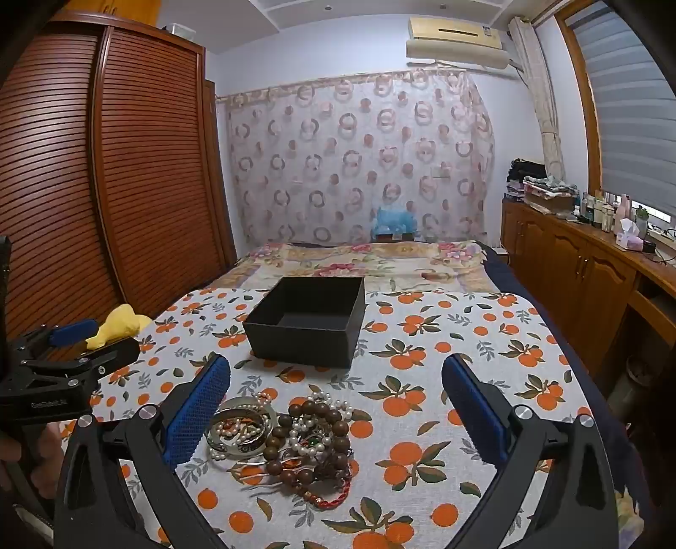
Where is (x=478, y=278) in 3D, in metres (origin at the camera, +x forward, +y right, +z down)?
(1.071, 0.649, -0.032)

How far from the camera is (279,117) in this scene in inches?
73.28

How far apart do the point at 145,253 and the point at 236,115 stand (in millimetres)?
1754

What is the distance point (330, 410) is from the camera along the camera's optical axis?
0.202 m

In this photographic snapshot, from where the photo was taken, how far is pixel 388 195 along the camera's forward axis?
2049 mm

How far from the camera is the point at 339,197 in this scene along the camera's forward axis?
2.105 meters

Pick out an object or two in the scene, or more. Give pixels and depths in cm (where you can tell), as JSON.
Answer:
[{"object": "red cord bracelet", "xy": [333, 496]}, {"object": "wooden wardrobe", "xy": [105, 177]}, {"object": "flowered bed", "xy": [363, 261], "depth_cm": 137.7}]

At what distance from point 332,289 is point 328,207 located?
6.220 feet

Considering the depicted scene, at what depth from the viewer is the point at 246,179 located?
7.014 ft

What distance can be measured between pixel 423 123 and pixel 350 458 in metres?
2.211

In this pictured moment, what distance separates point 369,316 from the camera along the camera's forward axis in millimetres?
381

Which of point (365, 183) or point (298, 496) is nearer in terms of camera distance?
point (298, 496)

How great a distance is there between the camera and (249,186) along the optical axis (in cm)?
216.3

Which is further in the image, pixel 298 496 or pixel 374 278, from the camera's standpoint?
pixel 374 278

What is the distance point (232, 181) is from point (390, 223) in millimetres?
1486

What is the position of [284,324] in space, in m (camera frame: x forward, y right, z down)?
(0.375, -0.076, 0.059)

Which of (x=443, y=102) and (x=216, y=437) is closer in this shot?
(x=216, y=437)

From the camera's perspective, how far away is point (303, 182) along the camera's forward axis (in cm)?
208.9
